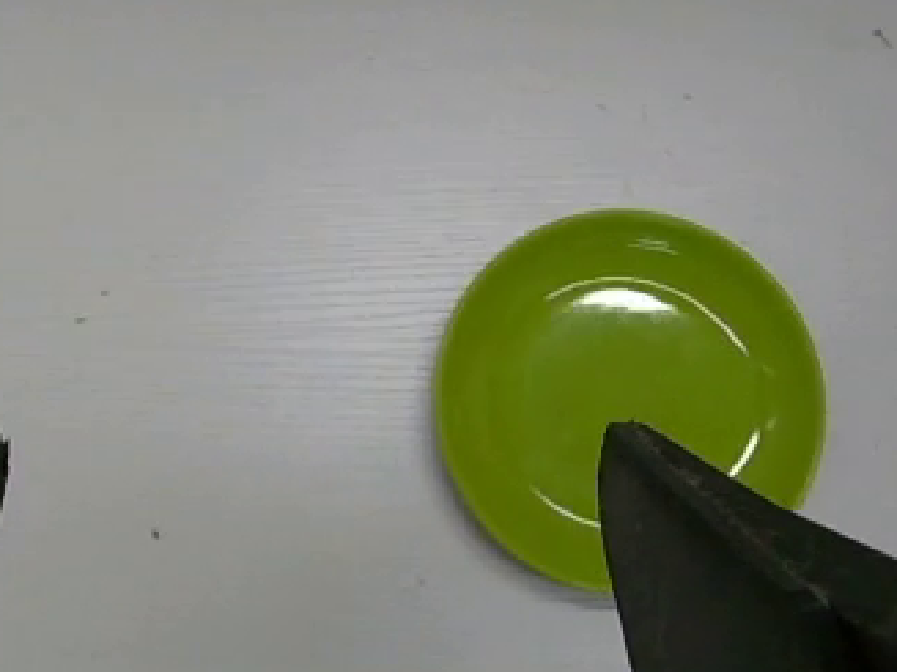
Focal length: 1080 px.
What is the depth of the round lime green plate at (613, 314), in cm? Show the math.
Actual size ≈ 15.3 cm
Edges: (445, 465), (797, 310)
Size in the image = √((797 − 445)² + (465 − 310)²) = 385 px
Depth = focal length × actual size ÷ size in the image = 1080 × 15.3 ÷ 385 = 42.9 cm
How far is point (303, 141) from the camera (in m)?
0.47
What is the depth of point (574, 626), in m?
0.42
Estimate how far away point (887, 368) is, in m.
0.43
